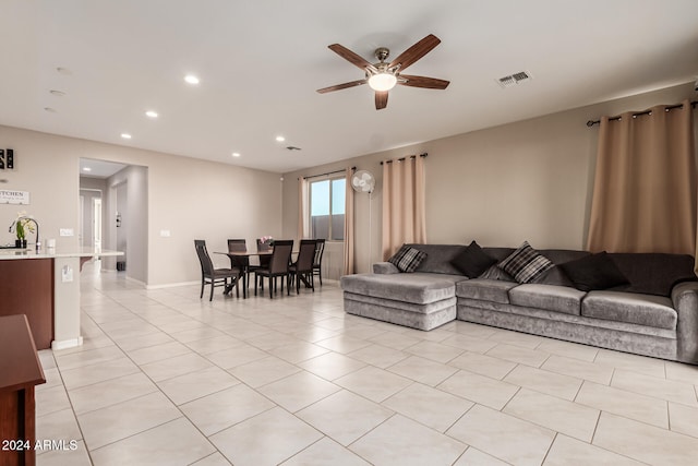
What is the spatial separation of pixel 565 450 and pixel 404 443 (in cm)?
81

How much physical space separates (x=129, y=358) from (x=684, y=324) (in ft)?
15.5

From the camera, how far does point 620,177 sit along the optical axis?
3.78 meters

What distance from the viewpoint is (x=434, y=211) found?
5.57 meters

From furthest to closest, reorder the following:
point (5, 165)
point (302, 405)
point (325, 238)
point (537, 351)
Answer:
point (325, 238)
point (5, 165)
point (537, 351)
point (302, 405)

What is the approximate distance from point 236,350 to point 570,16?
3853 millimetres

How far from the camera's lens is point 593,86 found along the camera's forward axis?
358 cm

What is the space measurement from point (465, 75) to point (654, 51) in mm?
1578

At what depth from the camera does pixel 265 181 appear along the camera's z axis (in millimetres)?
8305

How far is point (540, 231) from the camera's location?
446 centimetres

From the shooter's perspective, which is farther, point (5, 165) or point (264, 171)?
point (264, 171)

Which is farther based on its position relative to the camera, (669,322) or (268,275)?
(268,275)

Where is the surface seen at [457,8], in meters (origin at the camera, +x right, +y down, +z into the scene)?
(0.77, -1.60, 2.34)

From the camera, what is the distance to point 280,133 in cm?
530

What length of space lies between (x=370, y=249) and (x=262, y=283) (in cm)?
217

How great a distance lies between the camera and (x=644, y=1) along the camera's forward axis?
7.43ft

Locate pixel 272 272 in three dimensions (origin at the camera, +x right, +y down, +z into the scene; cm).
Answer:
(-129, 66, 552)

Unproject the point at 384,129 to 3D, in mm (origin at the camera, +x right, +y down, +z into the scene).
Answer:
(549, -1604, 5086)

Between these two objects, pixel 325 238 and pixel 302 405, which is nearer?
pixel 302 405

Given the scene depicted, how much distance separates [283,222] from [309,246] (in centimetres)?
311

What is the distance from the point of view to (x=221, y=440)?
1.74 metres

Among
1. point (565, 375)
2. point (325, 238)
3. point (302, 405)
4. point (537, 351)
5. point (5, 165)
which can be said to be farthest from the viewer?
point (325, 238)

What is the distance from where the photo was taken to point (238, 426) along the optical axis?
73.4 inches
